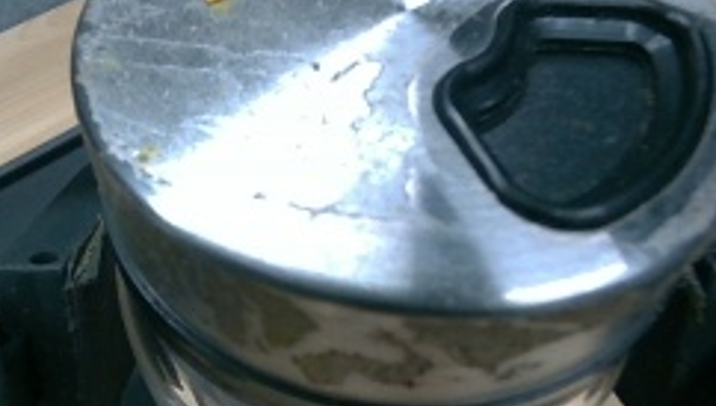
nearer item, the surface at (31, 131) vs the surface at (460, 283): the surface at (460, 283)
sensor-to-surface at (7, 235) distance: 26.6 cm
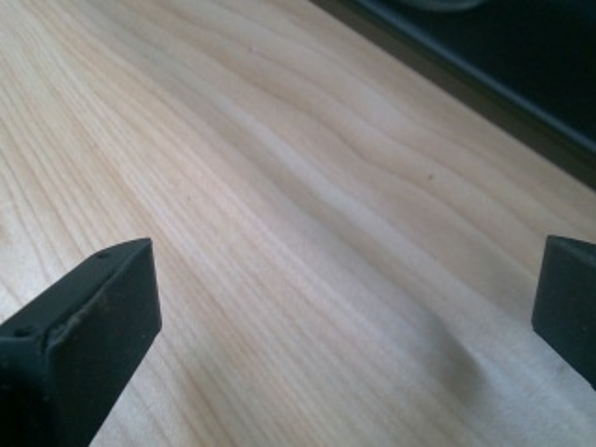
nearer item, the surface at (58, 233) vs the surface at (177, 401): the surface at (177, 401)
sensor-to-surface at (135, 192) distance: 15.4 cm
